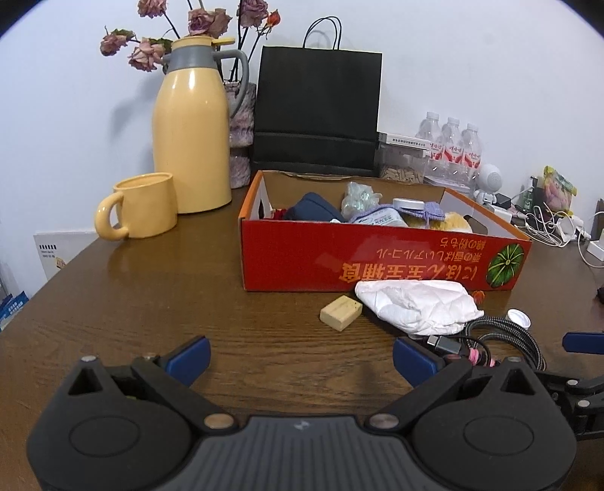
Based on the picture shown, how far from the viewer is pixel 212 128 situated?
0.392m

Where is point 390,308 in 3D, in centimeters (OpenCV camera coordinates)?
(6.9, 2.8, 21.4)

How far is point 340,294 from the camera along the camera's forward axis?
0.261m

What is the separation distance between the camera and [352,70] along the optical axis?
0.454m

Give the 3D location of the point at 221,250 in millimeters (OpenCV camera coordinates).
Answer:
(-99, -26, 328)

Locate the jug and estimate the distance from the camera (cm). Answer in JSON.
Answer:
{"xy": [192, 128], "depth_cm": 37.3}

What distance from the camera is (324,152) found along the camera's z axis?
54.3 cm

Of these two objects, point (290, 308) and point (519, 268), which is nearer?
point (290, 308)

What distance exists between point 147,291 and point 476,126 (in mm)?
795

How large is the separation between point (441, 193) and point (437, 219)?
0.586 feet

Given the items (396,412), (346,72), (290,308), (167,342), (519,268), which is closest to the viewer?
(396,412)

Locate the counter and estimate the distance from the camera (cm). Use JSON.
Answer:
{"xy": [151, 309], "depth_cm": 22.7}

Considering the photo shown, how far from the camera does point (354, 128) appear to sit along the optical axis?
515 millimetres

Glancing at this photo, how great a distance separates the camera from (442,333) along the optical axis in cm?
19.6

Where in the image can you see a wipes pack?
[381, 218]

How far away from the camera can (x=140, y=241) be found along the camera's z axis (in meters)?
0.345

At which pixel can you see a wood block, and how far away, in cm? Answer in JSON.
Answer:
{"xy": [341, 313], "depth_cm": 22.0}

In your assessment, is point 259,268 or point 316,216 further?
point 316,216

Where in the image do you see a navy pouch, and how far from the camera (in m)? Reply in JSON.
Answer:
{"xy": [311, 207], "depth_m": 0.307}

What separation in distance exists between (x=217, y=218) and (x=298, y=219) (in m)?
0.206

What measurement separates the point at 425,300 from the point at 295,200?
28.4cm

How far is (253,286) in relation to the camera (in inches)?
10.00
